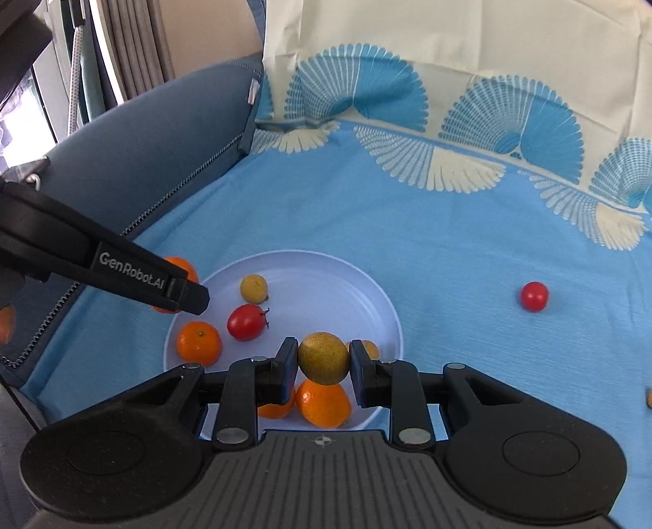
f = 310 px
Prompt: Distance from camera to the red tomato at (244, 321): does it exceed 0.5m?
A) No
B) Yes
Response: A

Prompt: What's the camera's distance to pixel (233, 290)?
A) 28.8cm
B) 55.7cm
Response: A

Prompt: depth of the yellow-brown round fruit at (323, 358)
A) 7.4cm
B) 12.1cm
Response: B

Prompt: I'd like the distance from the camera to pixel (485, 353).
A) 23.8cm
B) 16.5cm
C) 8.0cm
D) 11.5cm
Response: A

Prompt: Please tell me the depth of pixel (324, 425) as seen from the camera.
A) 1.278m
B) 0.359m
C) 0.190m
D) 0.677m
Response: C

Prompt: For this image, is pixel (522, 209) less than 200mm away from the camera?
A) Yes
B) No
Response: B

